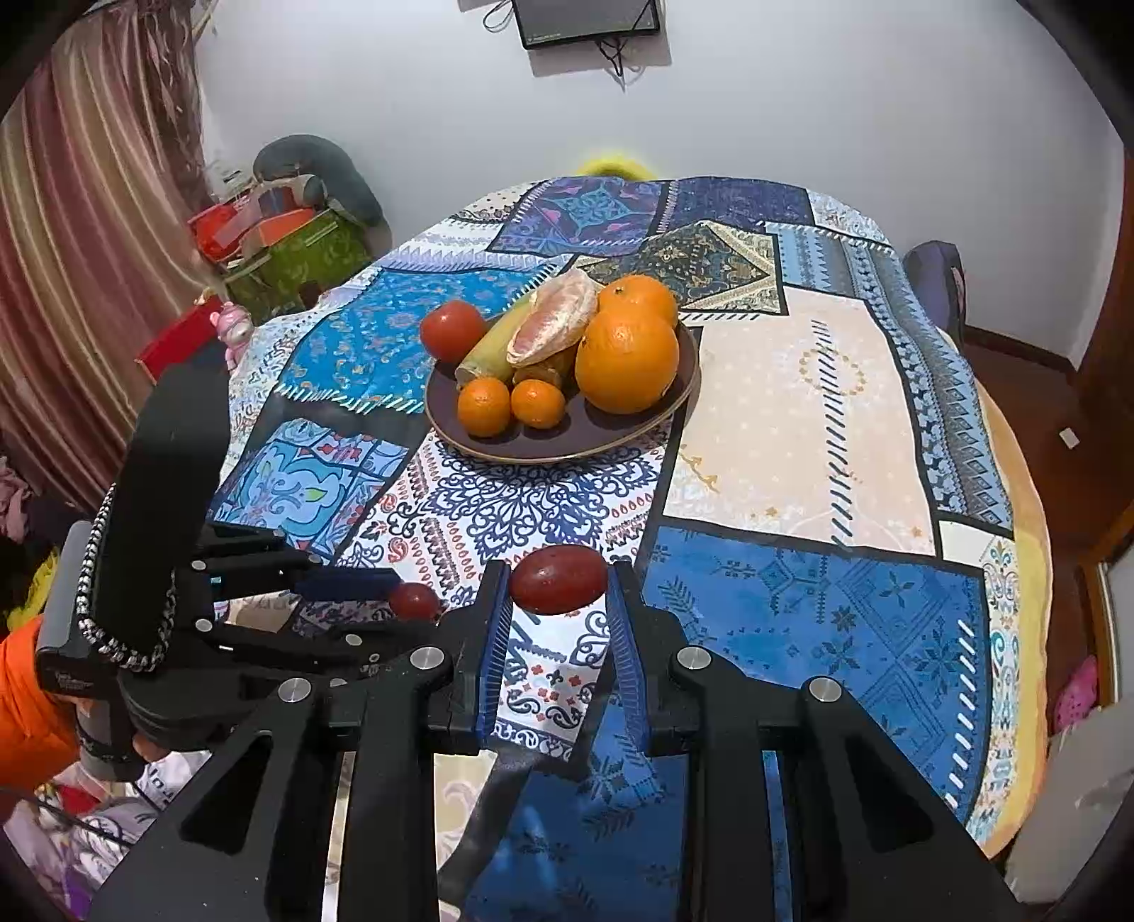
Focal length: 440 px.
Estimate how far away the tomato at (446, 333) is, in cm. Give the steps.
True size ≈ 4.8 cm
Edges: (429, 354), (472, 305)
Size in pixels = √((472 - 429)² + (354 - 305)²) = 65 px
Distance from the camera = focal length · true size / size in pixels = 440 · 4.8 / 65 = 32.5 cm
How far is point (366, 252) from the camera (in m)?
1.510
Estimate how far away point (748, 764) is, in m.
0.049
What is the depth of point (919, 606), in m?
0.156
